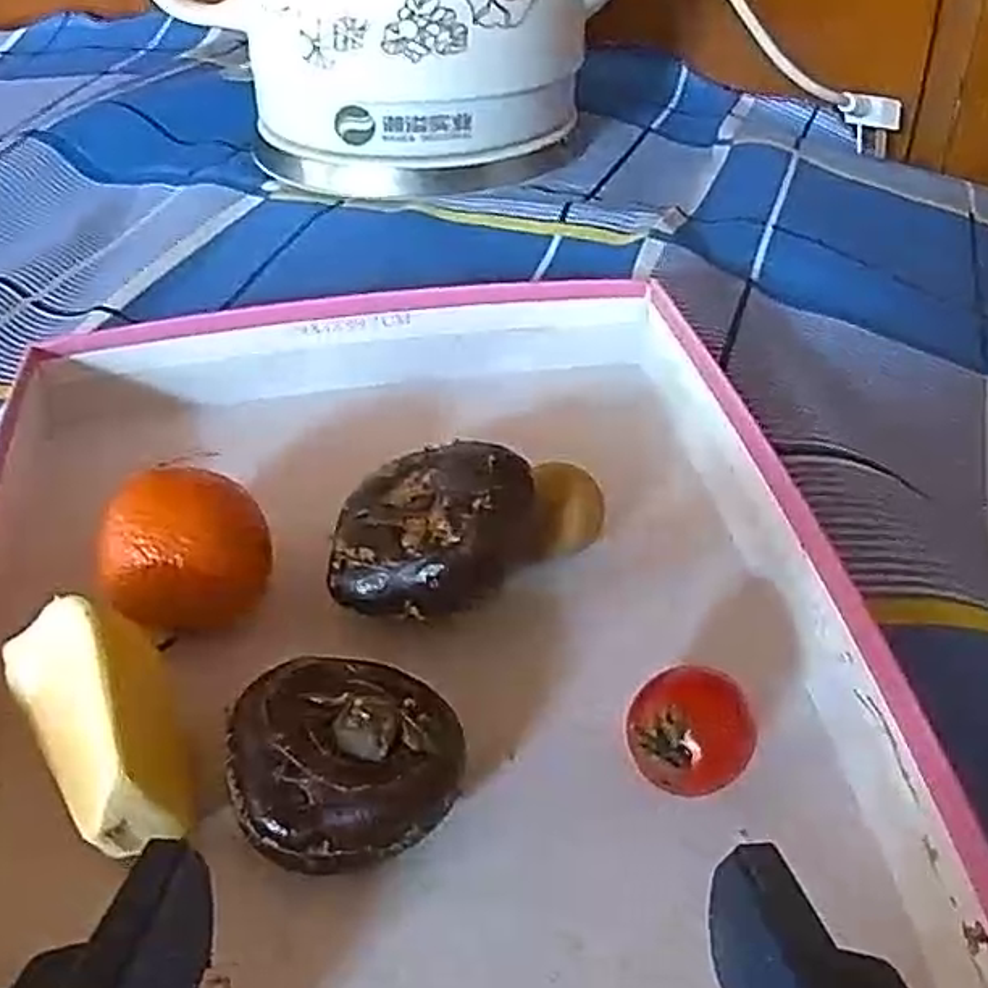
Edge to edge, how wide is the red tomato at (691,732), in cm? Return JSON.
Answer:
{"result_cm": 2.5}
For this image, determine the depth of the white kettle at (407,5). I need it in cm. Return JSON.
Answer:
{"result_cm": 33.4}
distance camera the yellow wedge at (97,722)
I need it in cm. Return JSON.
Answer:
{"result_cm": 16.9}
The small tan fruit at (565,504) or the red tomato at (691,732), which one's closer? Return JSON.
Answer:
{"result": "red tomato"}
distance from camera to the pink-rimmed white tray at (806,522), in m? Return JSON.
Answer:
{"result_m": 0.215}
